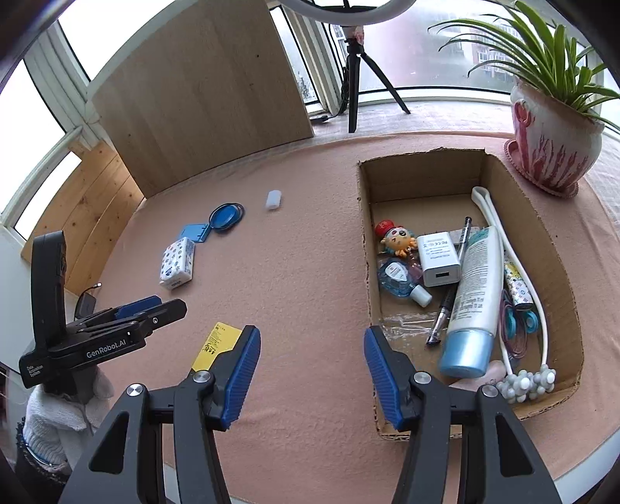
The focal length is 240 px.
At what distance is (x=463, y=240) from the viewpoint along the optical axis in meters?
0.20

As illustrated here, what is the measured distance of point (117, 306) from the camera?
367 millimetres

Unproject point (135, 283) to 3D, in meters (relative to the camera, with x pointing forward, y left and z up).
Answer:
(0.379, 0.349, -0.029)

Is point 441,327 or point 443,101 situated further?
point 443,101

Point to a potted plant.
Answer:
[550,128]

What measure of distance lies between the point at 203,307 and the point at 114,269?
15.39 inches

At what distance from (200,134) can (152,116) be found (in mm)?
153

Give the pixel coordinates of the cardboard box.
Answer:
(565, 294)

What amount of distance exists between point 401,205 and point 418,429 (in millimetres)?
258

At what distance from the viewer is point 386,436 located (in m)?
0.11

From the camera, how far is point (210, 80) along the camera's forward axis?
13.49 inches

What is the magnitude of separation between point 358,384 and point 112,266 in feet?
2.06

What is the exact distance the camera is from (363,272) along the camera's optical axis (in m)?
0.24

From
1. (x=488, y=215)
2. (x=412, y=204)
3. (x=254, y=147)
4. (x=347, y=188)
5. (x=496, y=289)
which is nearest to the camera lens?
(x=496, y=289)

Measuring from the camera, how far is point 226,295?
284 millimetres

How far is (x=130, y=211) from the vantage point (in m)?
0.57

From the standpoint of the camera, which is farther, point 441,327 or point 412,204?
point 412,204

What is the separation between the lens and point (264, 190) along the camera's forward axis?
37.7 centimetres

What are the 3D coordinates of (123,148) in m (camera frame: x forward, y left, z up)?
(0.459, 0.536, 0.345)
